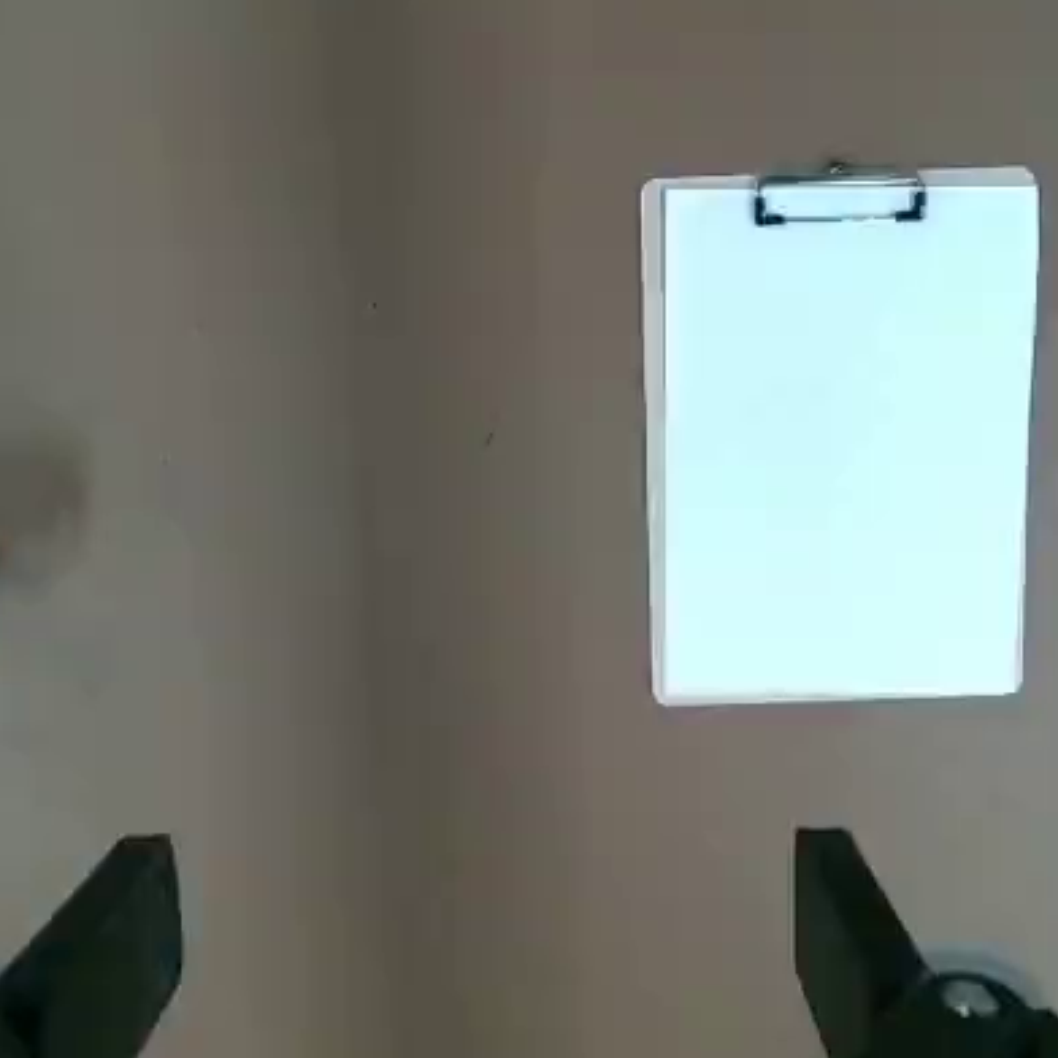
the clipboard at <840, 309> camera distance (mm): 599
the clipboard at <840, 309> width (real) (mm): 222
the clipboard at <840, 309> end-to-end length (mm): 314
